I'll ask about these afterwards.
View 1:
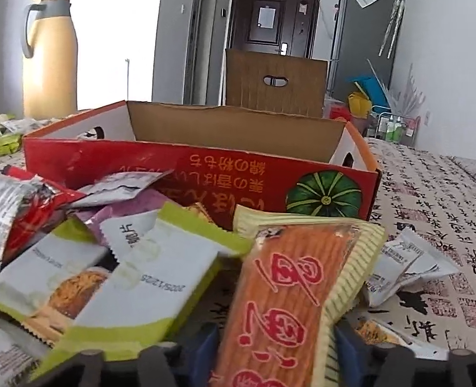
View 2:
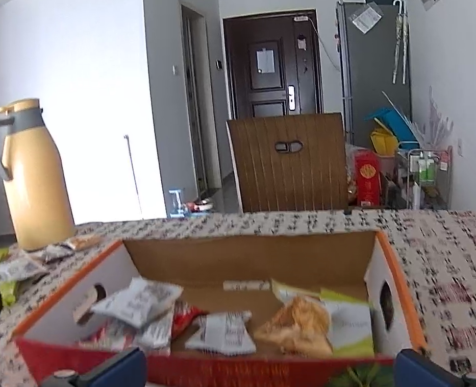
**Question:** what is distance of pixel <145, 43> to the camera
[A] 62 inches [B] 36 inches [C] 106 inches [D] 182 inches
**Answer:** [C]

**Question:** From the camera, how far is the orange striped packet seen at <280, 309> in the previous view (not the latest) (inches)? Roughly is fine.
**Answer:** 6 inches.

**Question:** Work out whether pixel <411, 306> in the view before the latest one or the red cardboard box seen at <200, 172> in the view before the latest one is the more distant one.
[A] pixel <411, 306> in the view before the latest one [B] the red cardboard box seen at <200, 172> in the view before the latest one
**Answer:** [B]

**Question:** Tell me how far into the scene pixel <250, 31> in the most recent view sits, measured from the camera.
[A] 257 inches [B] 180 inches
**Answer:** [B]

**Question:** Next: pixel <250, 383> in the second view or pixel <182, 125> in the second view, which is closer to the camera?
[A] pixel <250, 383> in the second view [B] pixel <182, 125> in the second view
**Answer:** [A]

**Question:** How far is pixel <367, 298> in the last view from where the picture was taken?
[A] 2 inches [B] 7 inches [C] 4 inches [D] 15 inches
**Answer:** [D]

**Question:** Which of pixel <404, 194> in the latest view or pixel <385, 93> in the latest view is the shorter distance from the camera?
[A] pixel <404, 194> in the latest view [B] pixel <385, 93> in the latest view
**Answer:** [A]

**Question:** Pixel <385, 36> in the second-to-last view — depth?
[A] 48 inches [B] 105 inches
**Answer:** [B]

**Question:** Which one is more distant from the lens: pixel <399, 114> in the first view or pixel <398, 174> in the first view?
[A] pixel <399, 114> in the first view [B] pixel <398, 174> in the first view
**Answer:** [A]

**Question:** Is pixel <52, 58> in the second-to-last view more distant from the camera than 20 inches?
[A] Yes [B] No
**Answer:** [A]

